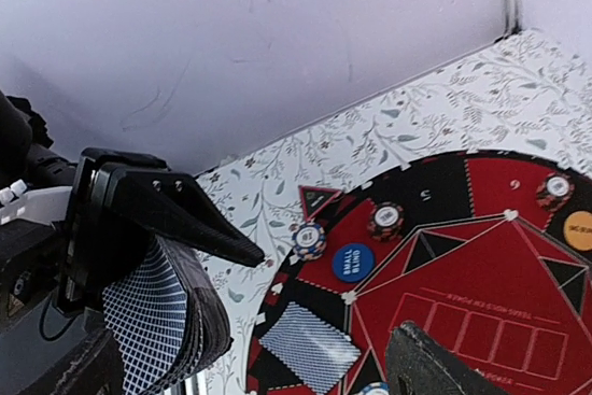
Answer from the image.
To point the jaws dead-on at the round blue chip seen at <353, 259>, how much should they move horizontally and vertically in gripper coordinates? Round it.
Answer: 12cm right, 18cm down
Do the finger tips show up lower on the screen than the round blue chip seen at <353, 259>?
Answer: yes
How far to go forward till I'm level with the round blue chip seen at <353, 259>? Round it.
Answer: 25cm
